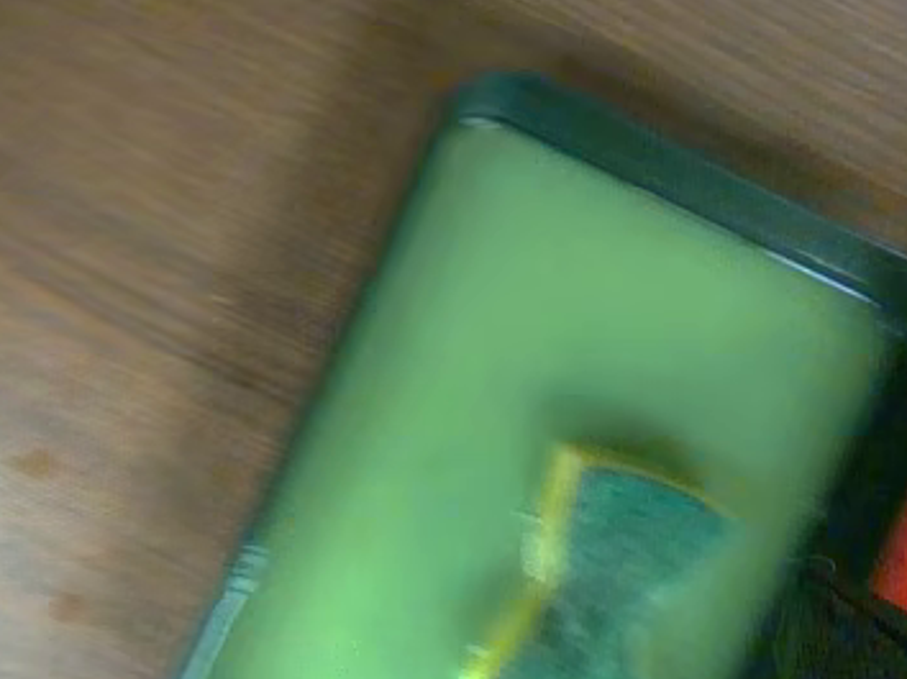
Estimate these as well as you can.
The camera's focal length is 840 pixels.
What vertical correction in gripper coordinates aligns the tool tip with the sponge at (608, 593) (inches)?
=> 4.8 down
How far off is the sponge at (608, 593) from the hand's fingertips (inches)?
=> 7.6
